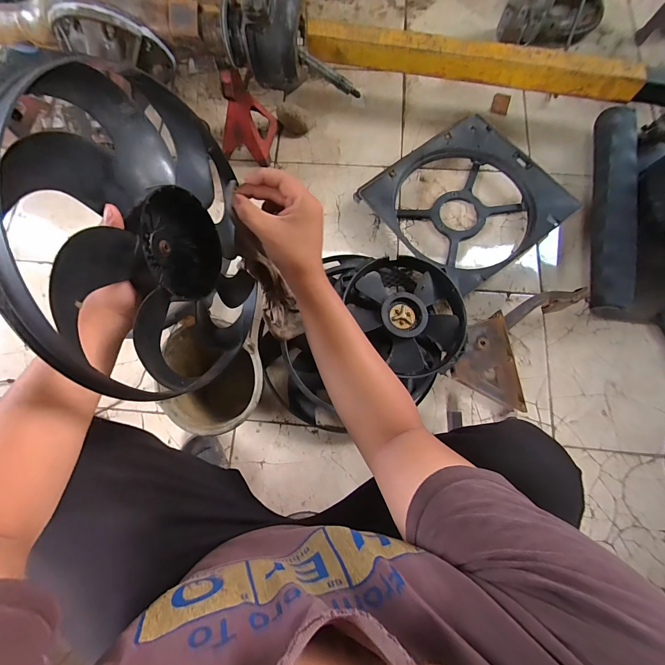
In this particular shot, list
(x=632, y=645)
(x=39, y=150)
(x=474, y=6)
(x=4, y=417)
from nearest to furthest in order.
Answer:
(x=632, y=645) → (x=39, y=150) → (x=4, y=417) → (x=474, y=6)

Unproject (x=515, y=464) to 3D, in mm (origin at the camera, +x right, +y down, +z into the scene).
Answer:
(222, 160, 388)

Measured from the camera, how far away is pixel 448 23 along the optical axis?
1.064 metres

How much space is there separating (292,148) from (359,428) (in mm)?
939

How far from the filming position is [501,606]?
0.201 m

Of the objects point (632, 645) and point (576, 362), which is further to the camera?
point (576, 362)

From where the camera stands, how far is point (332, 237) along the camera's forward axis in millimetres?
957

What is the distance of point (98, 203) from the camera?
0.317 m

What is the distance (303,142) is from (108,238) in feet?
2.870

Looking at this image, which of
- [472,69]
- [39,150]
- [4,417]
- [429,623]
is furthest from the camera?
[472,69]

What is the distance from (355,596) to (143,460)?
1.059 feet

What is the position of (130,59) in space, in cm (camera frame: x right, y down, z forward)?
(-45.5, -61.4, 71.8)

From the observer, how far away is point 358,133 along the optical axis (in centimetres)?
101.4

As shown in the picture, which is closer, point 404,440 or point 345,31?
point 404,440

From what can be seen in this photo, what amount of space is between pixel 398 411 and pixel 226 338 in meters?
0.303

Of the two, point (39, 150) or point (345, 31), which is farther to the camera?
point (345, 31)

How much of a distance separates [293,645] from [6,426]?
1.069 feet

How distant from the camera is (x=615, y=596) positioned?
18.3cm

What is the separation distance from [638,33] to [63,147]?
1611 mm

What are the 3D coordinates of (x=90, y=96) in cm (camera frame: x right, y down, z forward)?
(-23.1, -22.5, 30.6)

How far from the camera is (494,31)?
103.6 centimetres

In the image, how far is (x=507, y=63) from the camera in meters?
0.859

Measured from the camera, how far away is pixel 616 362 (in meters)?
0.786
